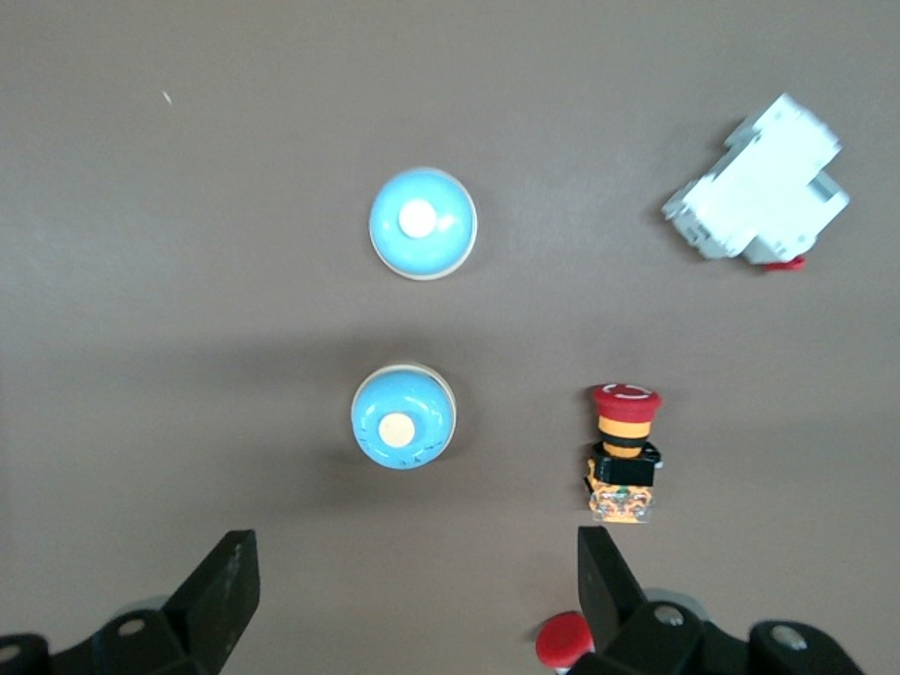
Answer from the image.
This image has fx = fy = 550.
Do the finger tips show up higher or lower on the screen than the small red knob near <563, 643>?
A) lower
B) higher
B) higher
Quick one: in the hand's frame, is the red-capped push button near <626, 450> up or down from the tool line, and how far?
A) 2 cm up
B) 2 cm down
B) 2 cm down
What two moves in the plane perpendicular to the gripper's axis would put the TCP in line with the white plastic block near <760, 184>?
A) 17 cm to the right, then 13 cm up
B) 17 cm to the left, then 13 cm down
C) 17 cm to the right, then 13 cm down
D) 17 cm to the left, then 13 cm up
A) 17 cm to the right, then 13 cm up
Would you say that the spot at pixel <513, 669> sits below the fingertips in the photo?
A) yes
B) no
A) yes
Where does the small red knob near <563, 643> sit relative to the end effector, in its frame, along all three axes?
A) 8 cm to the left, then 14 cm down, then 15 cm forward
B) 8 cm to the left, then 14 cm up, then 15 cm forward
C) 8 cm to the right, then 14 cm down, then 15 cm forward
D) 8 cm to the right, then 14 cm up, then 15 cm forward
C) 8 cm to the right, then 14 cm down, then 15 cm forward
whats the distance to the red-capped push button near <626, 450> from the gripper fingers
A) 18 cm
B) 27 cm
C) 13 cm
A) 18 cm
